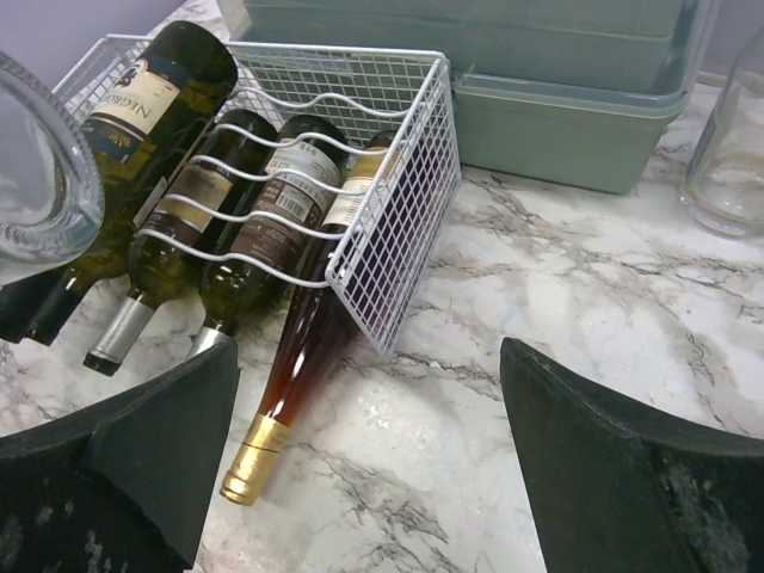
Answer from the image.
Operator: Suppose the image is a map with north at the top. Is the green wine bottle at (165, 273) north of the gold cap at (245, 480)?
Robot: yes
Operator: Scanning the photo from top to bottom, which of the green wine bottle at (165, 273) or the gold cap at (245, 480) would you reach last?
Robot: the gold cap
